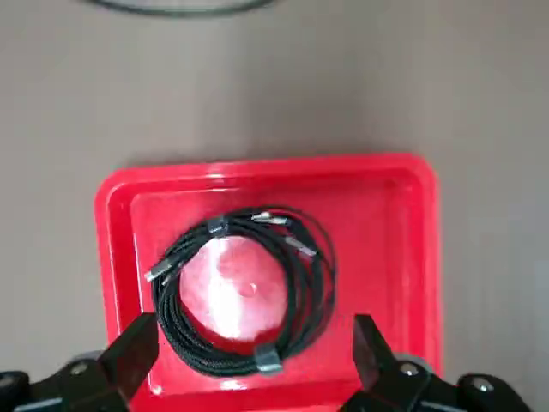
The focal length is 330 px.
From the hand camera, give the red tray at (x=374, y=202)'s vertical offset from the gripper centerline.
3 cm up
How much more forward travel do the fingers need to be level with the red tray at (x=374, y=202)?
around 22 cm
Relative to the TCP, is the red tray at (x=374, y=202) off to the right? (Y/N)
Y
